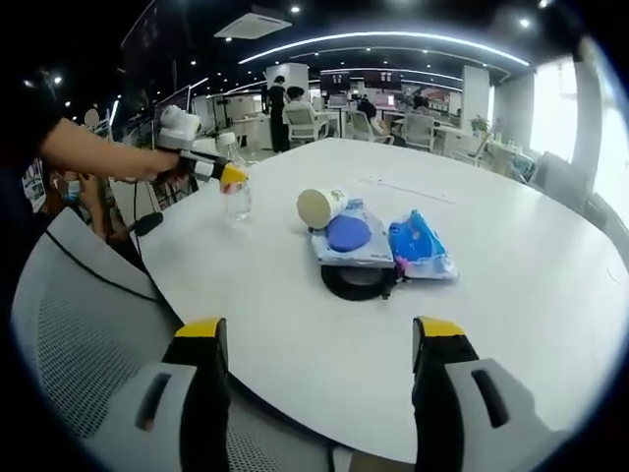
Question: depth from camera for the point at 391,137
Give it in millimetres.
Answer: 2340 mm or so.

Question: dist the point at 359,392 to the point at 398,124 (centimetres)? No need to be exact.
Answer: roughly 352 cm

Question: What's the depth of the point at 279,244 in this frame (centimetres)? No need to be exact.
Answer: The point at 279,244 sits about 37 cm away.

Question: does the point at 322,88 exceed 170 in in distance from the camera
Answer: No.

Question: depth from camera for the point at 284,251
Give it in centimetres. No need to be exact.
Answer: Estimated at 35 cm.

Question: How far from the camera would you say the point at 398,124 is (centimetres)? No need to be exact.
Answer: Depth: 286 cm.

